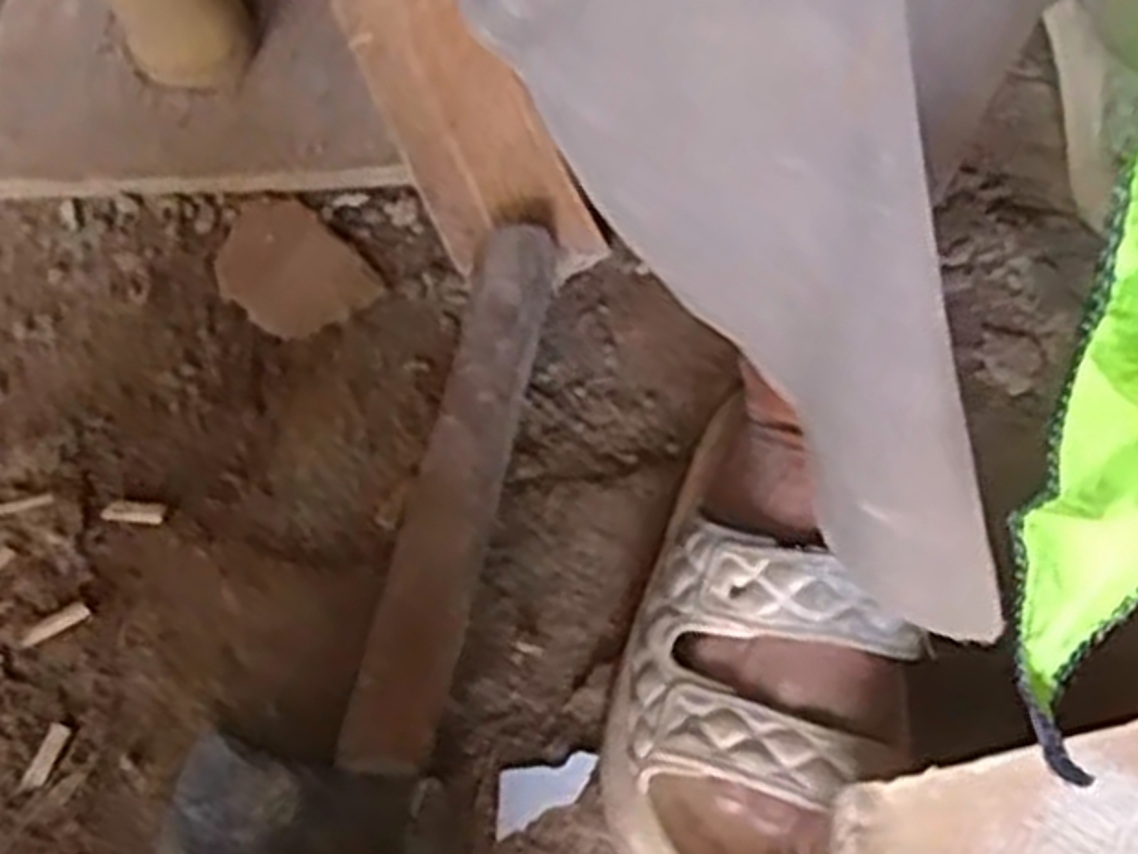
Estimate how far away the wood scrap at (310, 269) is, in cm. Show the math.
Edges: (243, 204), (362, 312)
Physical size ≈ 8.1 cm
Size in pixels = √((362 - 243)² + (312 - 204)²) = 161 px
Focal length ≈ 1370 px
Distance from the camera = focal length · physical size / size in pixels = 1370 · 8.1 / 161 = 68.9 cm
